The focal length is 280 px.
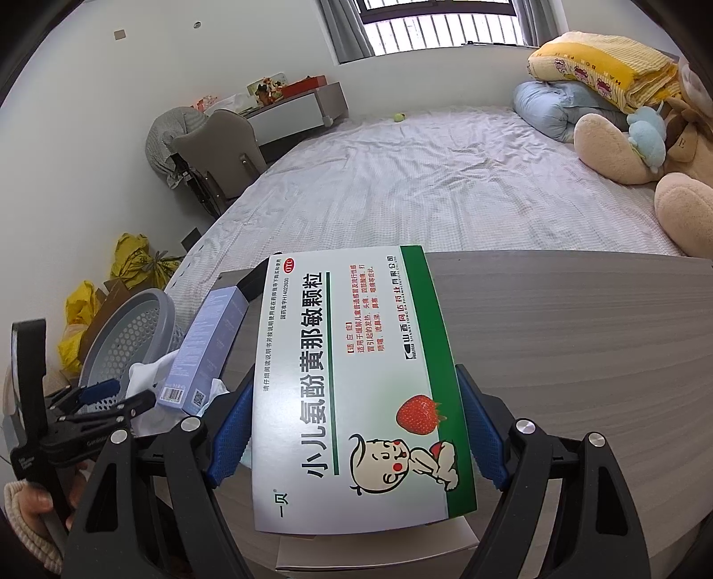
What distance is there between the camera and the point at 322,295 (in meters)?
0.117

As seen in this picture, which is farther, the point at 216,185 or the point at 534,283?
the point at 216,185

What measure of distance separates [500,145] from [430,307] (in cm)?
87.8

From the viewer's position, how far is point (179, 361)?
223 millimetres

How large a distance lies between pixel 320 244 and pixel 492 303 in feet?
1.216

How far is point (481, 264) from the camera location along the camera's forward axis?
0.250m

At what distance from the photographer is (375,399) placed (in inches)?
3.59

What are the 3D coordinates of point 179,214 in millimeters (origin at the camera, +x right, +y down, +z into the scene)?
(-1124, -567, 1394)

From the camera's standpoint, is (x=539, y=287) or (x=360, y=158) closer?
(x=539, y=287)

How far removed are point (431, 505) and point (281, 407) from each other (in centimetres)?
6.2

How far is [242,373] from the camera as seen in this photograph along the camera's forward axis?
24.2 cm

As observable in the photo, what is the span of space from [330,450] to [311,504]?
21 mm

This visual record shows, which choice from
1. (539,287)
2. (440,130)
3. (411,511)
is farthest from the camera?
(440,130)

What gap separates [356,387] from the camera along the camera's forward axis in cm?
9.4

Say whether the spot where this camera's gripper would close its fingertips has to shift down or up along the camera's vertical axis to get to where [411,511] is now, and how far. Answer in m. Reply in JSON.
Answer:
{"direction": "down", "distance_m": 0.030}

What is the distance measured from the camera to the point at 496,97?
107.9cm

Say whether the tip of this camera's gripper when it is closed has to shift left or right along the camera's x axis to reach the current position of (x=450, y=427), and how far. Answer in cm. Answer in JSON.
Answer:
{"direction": "right", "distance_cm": 3.1}

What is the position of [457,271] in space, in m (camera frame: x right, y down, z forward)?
(0.096, -0.031, 0.252)

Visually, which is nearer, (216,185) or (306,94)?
(306,94)

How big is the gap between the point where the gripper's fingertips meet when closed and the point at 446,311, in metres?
0.127

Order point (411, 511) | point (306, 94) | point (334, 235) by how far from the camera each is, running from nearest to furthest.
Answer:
point (411, 511) → point (334, 235) → point (306, 94)

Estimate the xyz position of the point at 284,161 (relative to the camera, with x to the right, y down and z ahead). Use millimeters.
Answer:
(-315, -607, 1030)

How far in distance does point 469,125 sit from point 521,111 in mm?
348

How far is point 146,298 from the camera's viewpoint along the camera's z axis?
0.377 m

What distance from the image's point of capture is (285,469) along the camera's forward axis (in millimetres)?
77

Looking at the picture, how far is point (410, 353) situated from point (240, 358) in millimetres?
211

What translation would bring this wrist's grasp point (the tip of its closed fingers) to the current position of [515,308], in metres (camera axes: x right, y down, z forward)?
(0.134, -0.033, 0.078)
